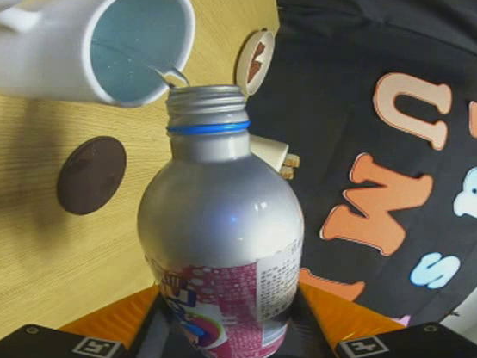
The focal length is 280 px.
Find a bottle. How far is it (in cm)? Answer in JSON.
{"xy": [219, 216], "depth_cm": 9.4}
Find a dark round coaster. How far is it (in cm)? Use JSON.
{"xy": [92, 170], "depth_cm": 28.6}
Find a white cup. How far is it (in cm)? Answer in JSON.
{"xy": [65, 46], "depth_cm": 8.2}
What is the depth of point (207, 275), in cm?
9.9
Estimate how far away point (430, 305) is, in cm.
71.2
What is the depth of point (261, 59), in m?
0.682
